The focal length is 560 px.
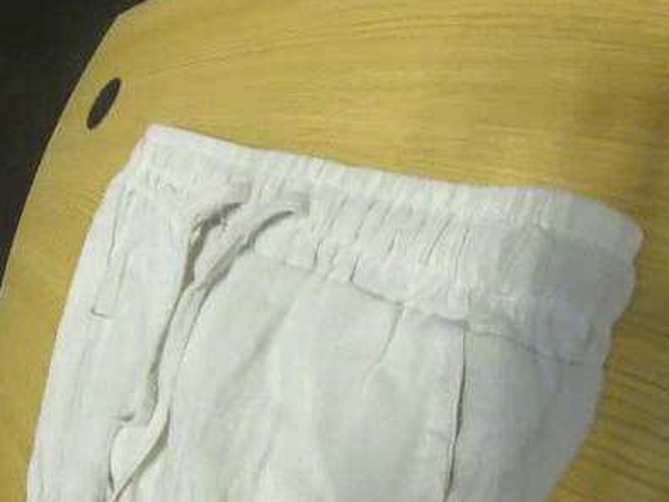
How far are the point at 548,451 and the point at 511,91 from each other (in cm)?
13.0

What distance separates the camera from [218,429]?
19.0cm

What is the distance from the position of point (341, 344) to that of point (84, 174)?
1.142ft

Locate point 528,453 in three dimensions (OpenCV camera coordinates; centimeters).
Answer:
(4.8, 5.6, 12.0)

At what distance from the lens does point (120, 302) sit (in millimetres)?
283

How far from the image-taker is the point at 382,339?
15.8cm

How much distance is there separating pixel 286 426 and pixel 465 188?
4.08 inches

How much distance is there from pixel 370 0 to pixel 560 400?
0.730 ft

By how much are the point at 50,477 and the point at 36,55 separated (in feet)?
1.639

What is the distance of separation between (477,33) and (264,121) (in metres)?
0.112

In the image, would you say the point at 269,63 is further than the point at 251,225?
Yes

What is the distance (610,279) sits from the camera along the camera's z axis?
0.127m

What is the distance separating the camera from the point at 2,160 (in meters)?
0.524

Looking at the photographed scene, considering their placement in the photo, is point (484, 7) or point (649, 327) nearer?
point (649, 327)

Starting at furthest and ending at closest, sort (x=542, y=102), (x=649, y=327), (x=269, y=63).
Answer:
(x=269, y=63) > (x=542, y=102) > (x=649, y=327)

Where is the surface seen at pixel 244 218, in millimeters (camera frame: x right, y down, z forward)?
(-37, -16, 226)

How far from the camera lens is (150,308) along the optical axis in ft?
0.836

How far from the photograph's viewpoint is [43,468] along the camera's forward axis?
1.037 ft

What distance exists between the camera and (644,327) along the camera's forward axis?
12.0 centimetres

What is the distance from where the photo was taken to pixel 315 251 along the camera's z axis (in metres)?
0.193

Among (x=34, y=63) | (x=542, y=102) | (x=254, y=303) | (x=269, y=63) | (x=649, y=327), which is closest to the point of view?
(x=649, y=327)

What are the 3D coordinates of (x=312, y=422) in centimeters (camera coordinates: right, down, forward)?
(-0.7, 6.0, 16.2)

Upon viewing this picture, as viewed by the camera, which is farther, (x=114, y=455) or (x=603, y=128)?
(x=114, y=455)
